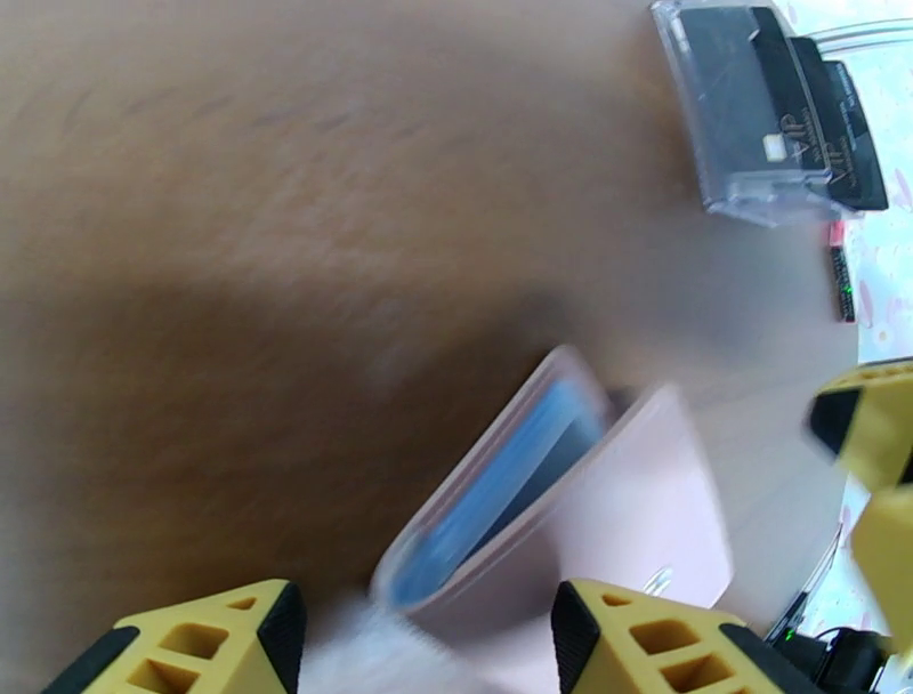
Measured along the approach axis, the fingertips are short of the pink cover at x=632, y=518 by 0.5 in.
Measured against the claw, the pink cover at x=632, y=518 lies right.
